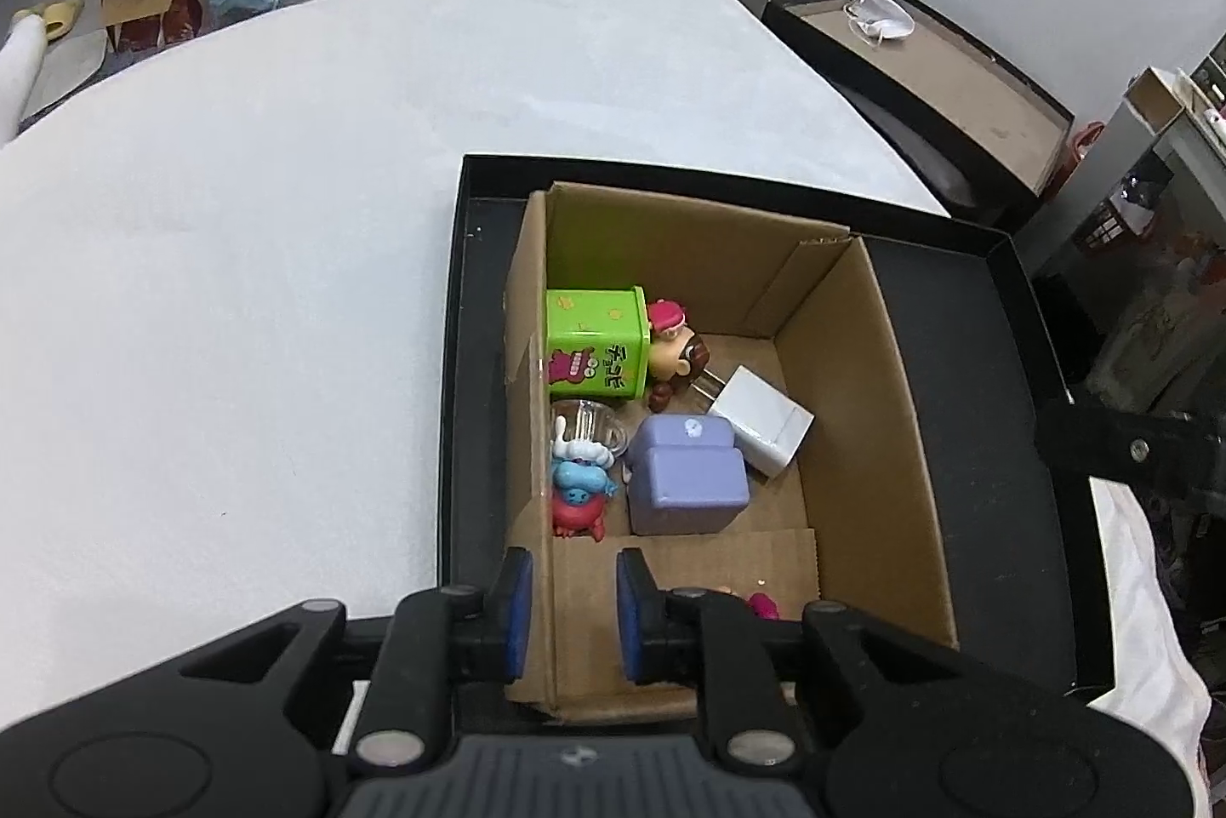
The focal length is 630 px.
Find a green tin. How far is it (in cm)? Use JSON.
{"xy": [596, 353], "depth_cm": 27.3}
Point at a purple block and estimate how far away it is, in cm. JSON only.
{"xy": [690, 475], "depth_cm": 26.0}
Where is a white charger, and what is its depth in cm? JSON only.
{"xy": [762, 420], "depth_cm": 29.7}
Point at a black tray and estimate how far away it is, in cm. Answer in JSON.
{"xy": [1000, 390], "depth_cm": 38.2}
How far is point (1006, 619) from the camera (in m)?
0.315
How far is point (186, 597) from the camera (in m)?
0.247
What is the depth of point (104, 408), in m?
0.277
